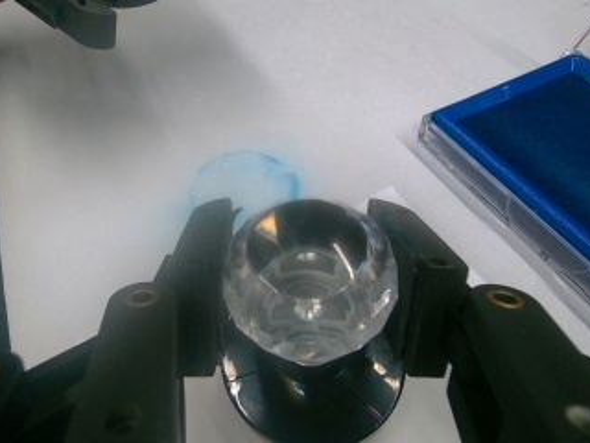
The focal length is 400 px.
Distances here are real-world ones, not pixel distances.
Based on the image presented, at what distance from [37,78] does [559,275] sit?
0.934ft

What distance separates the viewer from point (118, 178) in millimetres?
183

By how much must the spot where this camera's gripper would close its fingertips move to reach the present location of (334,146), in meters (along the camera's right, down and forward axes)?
(0.018, -0.042, 0.078)

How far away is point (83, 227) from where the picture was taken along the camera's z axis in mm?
168

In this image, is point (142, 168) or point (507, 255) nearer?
point (507, 255)

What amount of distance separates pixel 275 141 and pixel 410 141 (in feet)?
0.207

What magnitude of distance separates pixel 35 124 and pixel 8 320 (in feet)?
0.377

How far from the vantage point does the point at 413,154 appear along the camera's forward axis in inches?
7.33

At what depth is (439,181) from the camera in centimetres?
17.7

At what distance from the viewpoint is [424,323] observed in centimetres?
7.9

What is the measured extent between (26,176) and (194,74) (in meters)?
0.105

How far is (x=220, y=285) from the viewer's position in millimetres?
81

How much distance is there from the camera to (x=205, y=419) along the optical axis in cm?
12.3

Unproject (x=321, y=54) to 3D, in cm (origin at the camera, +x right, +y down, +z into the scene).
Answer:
(1.5, -9.7, 23.4)

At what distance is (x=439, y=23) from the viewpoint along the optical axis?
24.8 centimetres

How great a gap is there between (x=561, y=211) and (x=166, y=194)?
0.508 feet

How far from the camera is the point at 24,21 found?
0.269m

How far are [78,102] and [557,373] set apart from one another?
0.242 m

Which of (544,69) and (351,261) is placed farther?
(544,69)

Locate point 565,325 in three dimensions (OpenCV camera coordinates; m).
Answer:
(0.090, 0.035, 0.139)

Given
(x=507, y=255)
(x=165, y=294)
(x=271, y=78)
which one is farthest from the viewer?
(x=271, y=78)

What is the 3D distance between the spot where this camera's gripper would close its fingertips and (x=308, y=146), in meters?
0.089

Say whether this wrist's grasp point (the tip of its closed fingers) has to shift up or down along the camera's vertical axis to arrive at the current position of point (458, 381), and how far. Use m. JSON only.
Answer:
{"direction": "down", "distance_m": 0.022}

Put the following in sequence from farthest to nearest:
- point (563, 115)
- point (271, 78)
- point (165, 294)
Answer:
point (271, 78) → point (563, 115) → point (165, 294)

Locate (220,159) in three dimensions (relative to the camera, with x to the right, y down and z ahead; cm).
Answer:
(-3.6, -2.9, 18.8)

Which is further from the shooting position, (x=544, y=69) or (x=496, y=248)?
(x=544, y=69)

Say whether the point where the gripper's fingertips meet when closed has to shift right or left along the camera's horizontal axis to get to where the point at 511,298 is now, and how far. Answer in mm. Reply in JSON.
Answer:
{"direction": "right", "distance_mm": 37}
